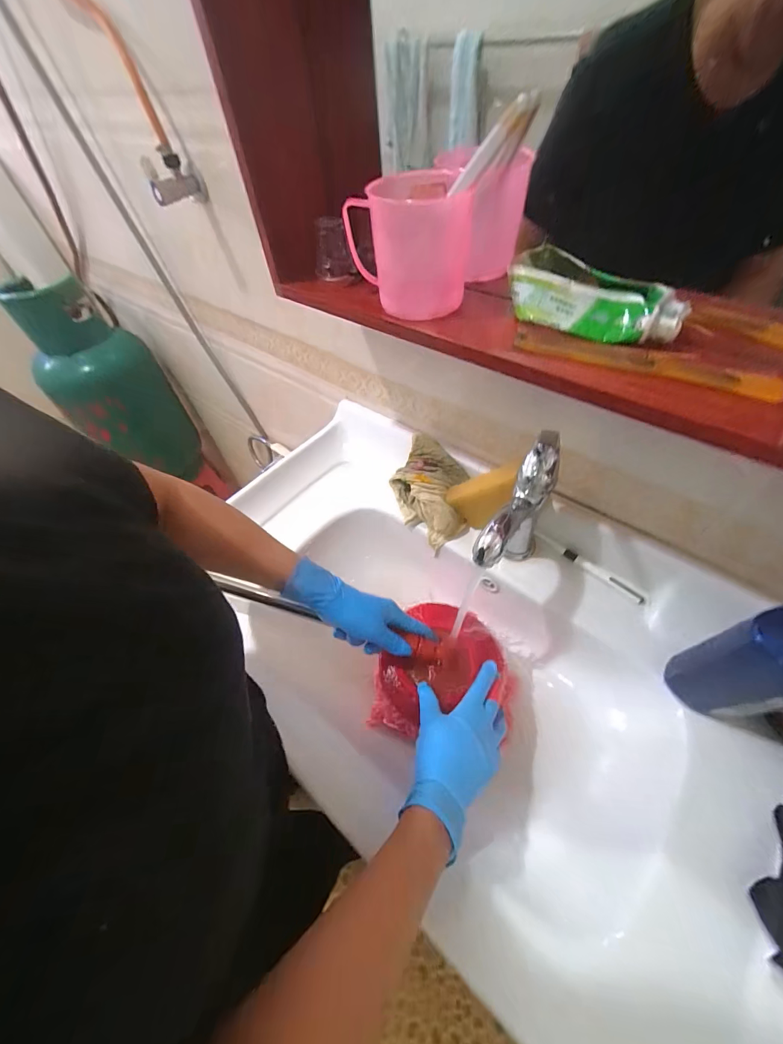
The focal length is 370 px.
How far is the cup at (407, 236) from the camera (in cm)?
35.4
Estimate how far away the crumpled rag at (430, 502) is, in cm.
59.4
